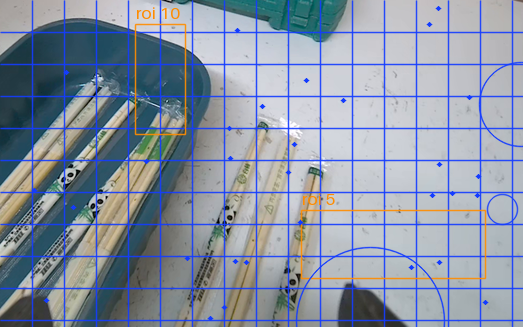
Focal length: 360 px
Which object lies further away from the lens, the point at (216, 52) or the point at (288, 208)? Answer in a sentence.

The more distant is the point at (216, 52).

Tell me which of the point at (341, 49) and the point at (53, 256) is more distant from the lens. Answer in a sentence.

The point at (341, 49) is further.

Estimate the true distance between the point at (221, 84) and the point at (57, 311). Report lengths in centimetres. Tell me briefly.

Straight line: 22.9 centimeters.

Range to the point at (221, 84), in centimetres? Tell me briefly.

Somewhere near 35.2 centimeters.

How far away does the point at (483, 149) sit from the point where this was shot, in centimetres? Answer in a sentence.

I'd say 36.3 centimeters.

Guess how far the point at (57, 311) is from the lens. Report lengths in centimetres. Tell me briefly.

Estimated at 21.2 centimeters.

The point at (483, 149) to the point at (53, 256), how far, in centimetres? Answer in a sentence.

It comes to 36.3 centimeters.

